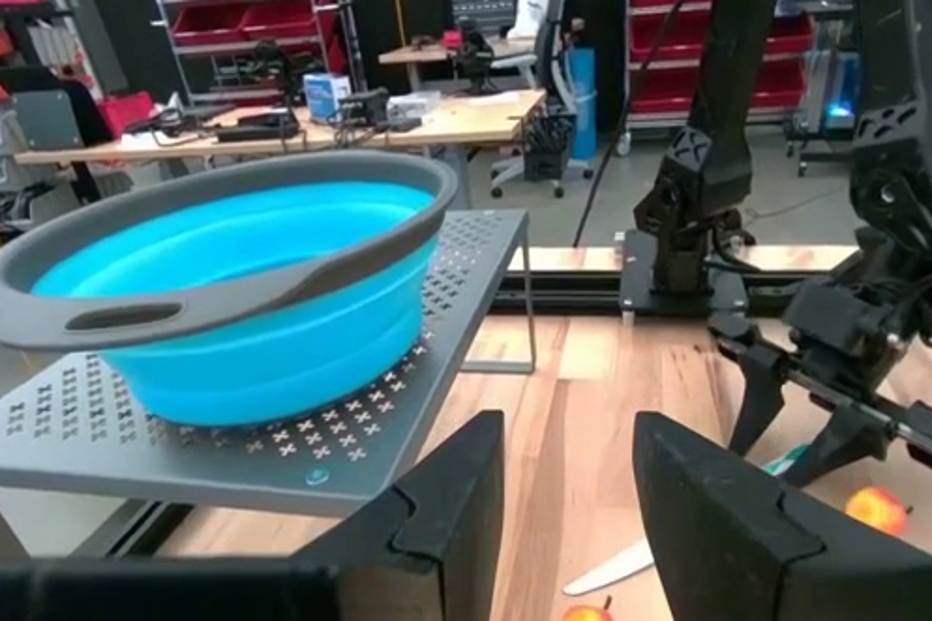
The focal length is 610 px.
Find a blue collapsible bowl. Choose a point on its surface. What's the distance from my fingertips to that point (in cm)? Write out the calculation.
Where the fingertips would meet: at (573, 444), depth: about 11.0 cm
Blue collapsible bowl: at (297, 329), depth: about 22.3 cm
Forward = object depth - fingertip depth = 22.3 - 11.0 = 11.3 cm
Right of the fingertips: about -9.1 cm
Down from the fingertips: about -2.2 cm
Straight-line distance = sqrt(forward^2 + right^2 + down^2) = sqrt(11.3^2 + (-9.1)^2 + (-2.2)^2) = 14.7 cm
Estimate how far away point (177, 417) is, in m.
0.248
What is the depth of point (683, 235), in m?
0.589
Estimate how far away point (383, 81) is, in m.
4.172
